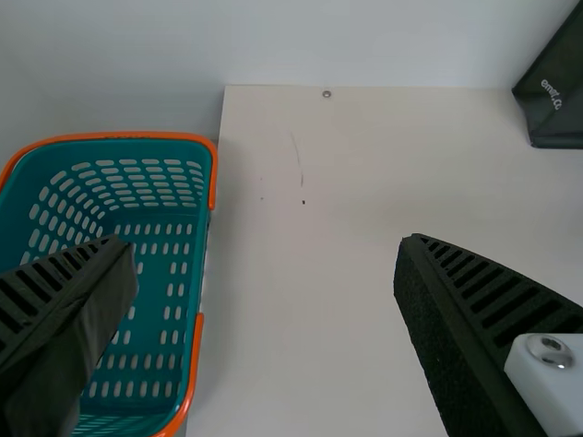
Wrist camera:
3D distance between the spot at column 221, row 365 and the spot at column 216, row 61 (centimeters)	43.9
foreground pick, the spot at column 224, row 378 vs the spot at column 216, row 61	spot at column 224, row 378
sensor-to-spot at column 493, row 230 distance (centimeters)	48.4
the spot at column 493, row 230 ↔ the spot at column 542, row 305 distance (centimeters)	46.2
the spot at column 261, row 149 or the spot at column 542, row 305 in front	spot at column 542, row 305
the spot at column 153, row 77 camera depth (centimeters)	58.2
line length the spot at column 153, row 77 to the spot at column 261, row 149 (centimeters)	22.4
